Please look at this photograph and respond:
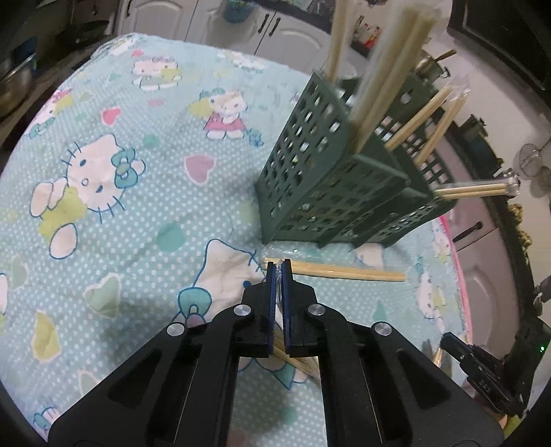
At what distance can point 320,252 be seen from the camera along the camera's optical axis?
19.3 centimetres

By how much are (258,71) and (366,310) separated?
1.434ft

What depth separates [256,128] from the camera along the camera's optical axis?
0.802 feet

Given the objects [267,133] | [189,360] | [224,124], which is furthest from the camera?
[267,133]

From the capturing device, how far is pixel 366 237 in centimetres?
20.4

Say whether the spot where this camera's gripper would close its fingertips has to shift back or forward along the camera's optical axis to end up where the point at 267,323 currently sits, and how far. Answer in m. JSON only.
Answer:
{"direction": "back", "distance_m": 0.058}

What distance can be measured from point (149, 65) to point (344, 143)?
34.9 cm

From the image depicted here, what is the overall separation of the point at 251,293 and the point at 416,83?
19.9 centimetres

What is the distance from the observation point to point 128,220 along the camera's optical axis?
131 millimetres

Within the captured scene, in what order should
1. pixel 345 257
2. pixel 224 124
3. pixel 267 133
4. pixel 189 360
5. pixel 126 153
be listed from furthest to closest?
pixel 267 133 → pixel 224 124 → pixel 345 257 → pixel 126 153 → pixel 189 360

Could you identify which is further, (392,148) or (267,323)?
(392,148)

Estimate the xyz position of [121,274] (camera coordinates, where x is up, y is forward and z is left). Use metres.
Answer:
(-0.038, 0.112, 0.104)

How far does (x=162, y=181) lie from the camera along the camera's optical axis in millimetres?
159

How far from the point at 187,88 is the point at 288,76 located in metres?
0.257

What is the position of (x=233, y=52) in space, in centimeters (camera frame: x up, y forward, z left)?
(38.5, 37.2, 9.6)

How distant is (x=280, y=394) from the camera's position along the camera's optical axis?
115 millimetres

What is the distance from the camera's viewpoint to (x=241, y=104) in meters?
0.261

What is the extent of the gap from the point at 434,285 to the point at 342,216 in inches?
9.95

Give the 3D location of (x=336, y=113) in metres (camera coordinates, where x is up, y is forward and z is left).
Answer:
(0.054, 0.096, -0.031)

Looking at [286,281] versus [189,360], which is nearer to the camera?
[189,360]

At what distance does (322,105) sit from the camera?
0.108 meters

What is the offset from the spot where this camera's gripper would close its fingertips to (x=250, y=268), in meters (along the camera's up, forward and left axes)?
(-0.002, 0.026, 0.018)

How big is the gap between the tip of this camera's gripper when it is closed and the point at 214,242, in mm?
54

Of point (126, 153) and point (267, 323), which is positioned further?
point (126, 153)

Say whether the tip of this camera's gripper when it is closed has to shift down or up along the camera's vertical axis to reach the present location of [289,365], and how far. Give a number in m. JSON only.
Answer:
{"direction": "down", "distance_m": 0.074}

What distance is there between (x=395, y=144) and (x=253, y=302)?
0.179 m

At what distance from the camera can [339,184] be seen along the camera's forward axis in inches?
4.61
